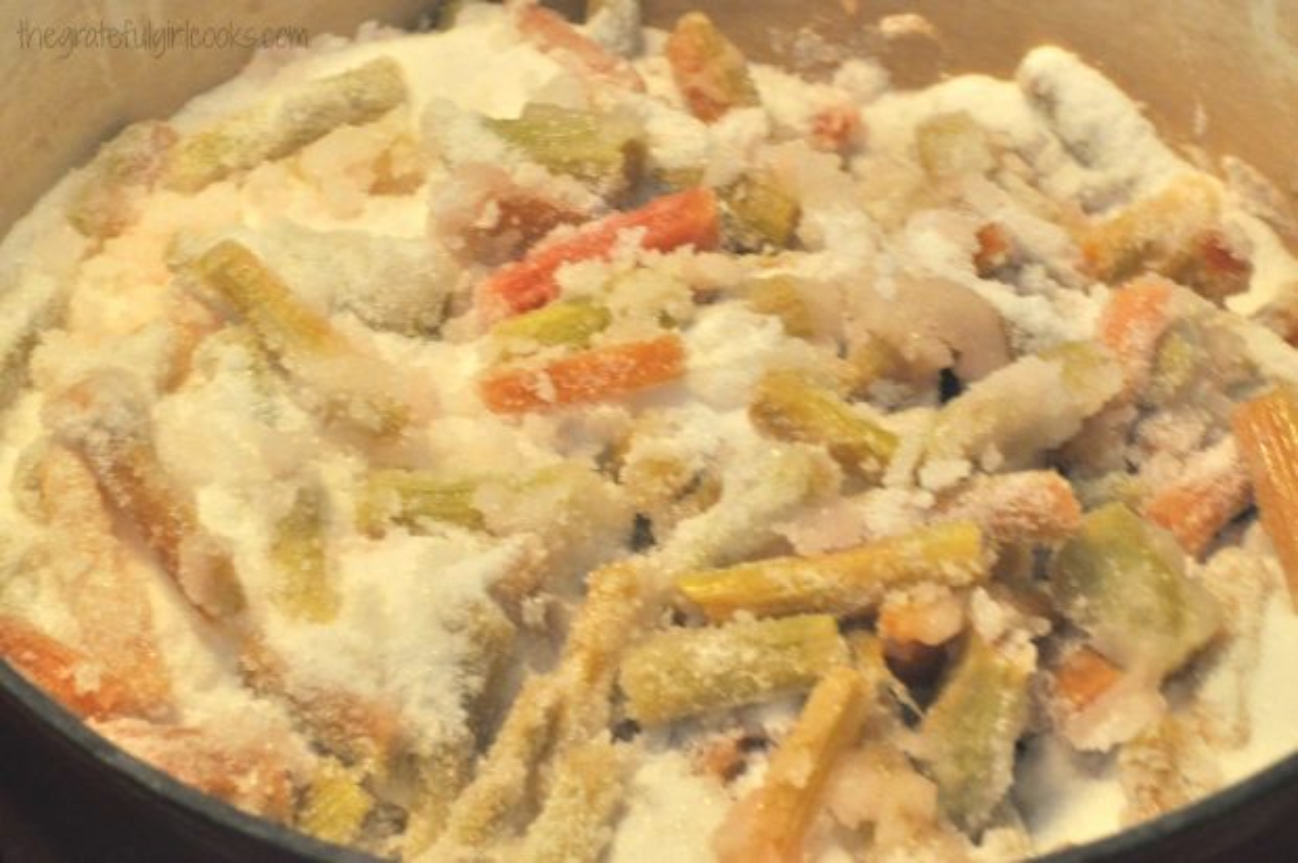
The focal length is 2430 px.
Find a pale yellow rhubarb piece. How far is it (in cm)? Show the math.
Pixel: (840, 577)
Opposite edges: (685, 598), (987, 551)
Apparent span = √((987 - 685)² + (598 - 551)²) = 306 px
Actual span ≈ 5.2 cm
Depth = focal length · actual span / apparent span = 2430 · 5.2 / 306 = 41.3 cm
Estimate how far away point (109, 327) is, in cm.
47.6
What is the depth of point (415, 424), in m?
0.44
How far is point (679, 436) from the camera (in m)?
0.44
